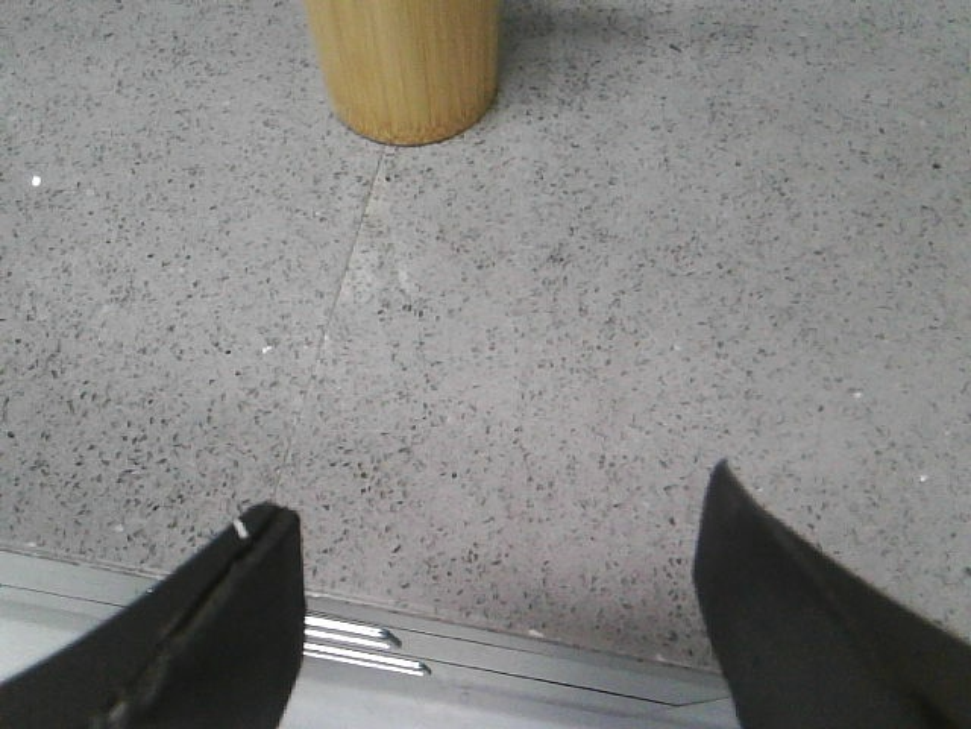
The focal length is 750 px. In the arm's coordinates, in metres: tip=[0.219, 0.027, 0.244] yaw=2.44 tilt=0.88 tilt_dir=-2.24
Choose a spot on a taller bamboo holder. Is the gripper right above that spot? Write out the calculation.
Taller bamboo holder: at (410, 64)
Going straight down, the gripper lands at: (517, 666)
Offset right in the image ≈ -0.033 m
Offset up in the image ≈ 0.213 m
Image right, in the arm's axes = (cos(yaw), sin(yaw)) = (cos(2.44), sin(2.44)) = (-0.764, 0.645)
Image up, in the arm's axes = (-sin(yaw), cos(yaw)) = (-0.645, -0.764)
Move = offset right × image right + offset up × image up = -0.033 × (-0.764, 0.645) + 0.213 × (-0.645, -0.764) = (-0.112, -0.184) m
New position = tip + move = (0.219, 0.027) + (-0.112, -0.184) = (0.107, -0.157) m
Distance to move = √((-0.112)² + (-0.184)²) = 0.215 m
Lined up (within 0.02 m)? 0.215 ≥ 0.02, so no
